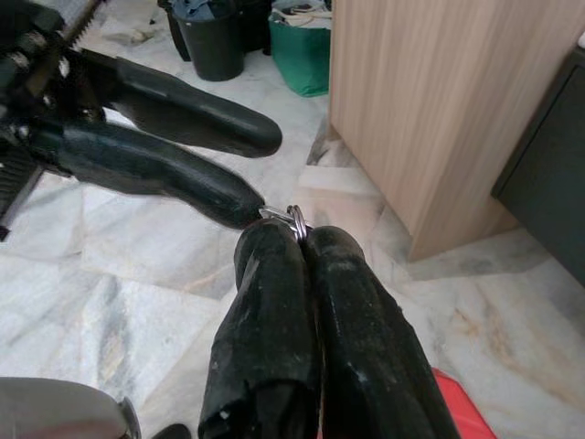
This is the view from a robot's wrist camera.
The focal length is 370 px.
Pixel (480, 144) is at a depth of 0.724m.
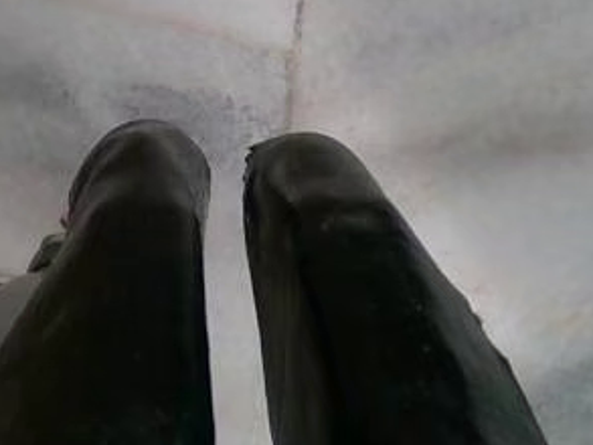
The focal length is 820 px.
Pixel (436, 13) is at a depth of 0.633m.
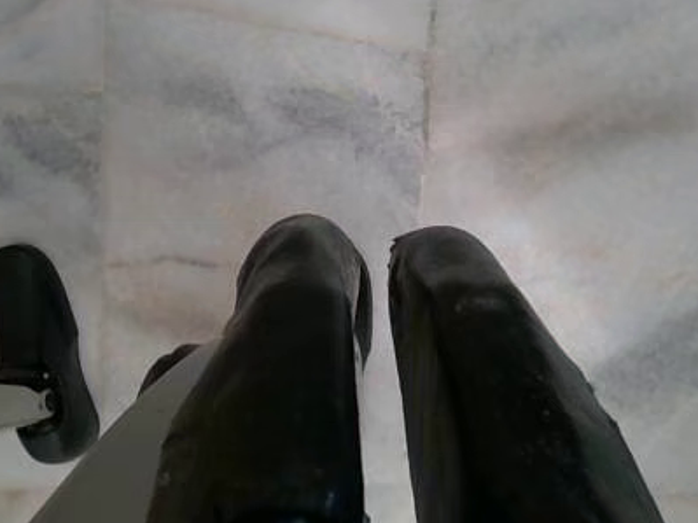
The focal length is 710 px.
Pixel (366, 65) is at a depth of 0.614m.
